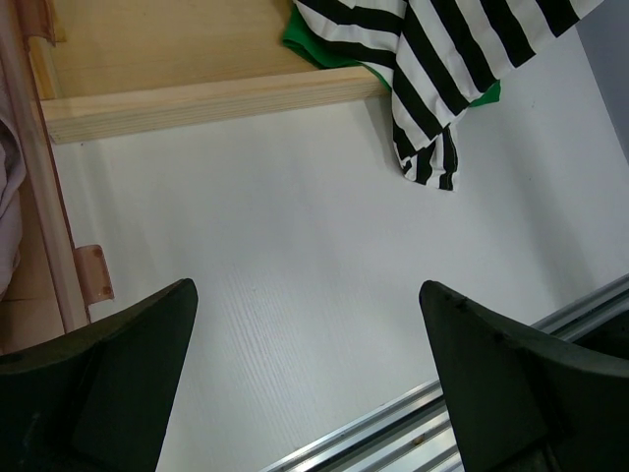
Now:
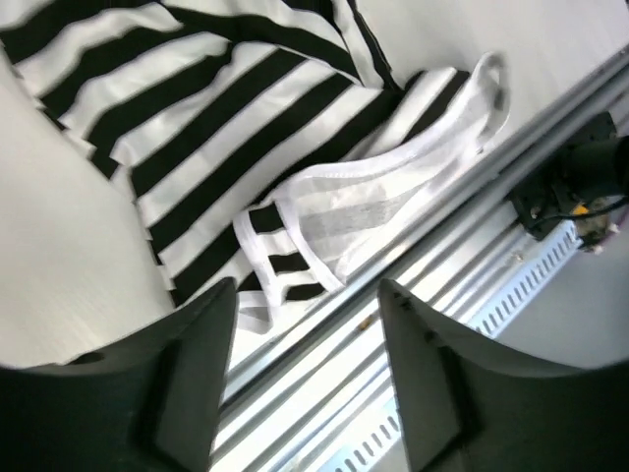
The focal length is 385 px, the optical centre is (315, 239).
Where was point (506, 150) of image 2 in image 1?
[548, 324]
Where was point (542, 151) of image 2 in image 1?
[577, 331]
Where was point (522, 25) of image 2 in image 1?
[568, 232]
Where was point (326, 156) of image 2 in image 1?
hidden
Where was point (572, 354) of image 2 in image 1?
out of view
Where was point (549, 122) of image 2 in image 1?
[586, 309]
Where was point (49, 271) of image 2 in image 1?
[220, 337]
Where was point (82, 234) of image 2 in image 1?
[247, 316]
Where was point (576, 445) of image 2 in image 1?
on the gripper
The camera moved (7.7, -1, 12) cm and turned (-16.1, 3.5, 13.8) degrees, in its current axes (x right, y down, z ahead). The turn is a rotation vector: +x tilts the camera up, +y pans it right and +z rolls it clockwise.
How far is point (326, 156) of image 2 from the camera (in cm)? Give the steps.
Match in image 1: hidden, so can't triangulate
Depth ≈ 29.3 cm
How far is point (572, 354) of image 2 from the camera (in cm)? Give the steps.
Match in image 1: out of view, so can't triangulate
Depth ≈ 46.0 cm
